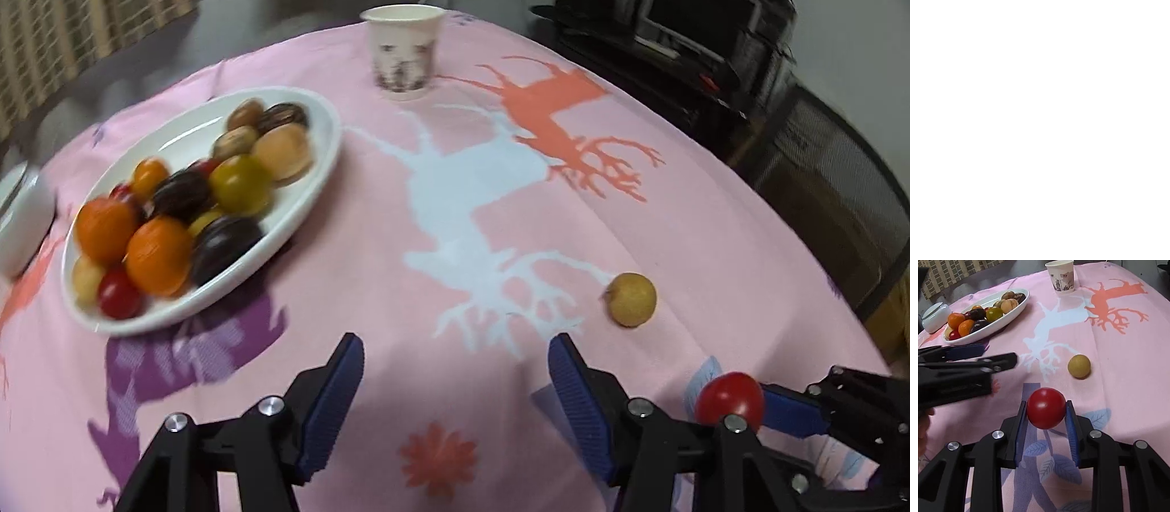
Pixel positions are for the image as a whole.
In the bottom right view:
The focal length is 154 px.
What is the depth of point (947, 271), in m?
0.876
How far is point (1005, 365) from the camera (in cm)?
15.6
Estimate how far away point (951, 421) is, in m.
0.183
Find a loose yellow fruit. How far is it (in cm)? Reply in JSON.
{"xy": [1079, 365], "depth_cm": 17.2}
